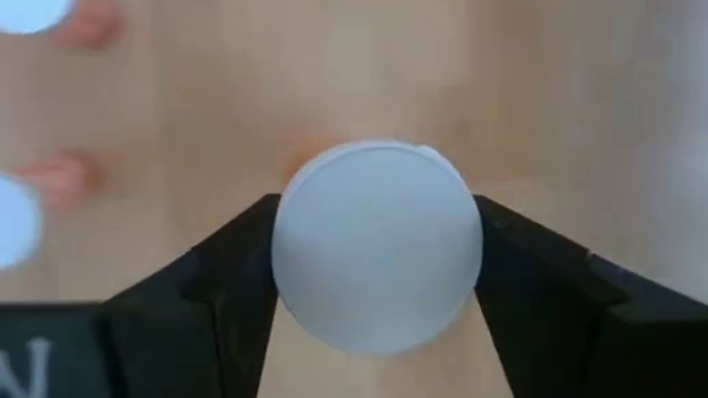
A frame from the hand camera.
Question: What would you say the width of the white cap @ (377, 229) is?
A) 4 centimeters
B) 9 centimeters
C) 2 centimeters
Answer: A

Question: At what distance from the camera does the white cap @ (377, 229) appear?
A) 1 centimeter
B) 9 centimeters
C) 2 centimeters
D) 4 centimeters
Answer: B

